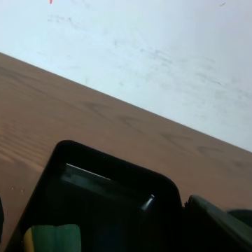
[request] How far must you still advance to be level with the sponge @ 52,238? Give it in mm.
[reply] 79mm
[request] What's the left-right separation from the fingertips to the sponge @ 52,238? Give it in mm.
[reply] 40mm to the left
